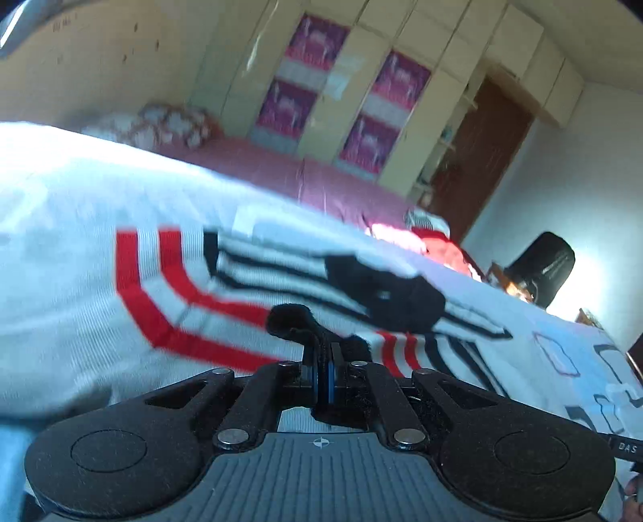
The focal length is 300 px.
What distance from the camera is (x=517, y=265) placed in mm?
2507

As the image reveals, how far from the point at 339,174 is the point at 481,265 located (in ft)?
7.786

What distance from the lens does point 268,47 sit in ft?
6.087

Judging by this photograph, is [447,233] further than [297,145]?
No

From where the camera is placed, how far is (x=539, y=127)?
2526 mm

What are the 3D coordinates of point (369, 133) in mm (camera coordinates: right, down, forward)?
(402, -1242, 2340)

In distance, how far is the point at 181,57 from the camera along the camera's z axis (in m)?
1.404

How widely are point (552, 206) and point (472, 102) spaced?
1.318m

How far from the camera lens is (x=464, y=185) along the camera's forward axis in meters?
3.136

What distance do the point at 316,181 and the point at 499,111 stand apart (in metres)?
2.709

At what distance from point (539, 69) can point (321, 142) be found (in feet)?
7.903

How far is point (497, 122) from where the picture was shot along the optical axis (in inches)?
104.31

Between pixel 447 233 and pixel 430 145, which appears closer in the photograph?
pixel 447 233

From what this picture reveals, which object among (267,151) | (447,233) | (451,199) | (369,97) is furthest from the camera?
(451,199)

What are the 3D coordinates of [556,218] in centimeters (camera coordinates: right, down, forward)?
(233.0, -60.0, 228.7)

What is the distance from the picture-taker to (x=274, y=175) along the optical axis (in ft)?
4.671

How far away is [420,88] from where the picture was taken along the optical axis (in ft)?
6.867

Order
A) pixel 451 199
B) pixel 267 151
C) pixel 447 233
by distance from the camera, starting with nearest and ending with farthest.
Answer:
pixel 447 233 < pixel 267 151 < pixel 451 199

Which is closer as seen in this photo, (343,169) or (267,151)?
(267,151)

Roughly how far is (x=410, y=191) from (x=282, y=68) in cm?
172.9

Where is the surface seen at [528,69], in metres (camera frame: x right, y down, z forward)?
(1.996, -2.029, 1.850)

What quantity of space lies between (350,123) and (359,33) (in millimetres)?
824

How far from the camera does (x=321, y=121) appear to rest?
7.424 feet
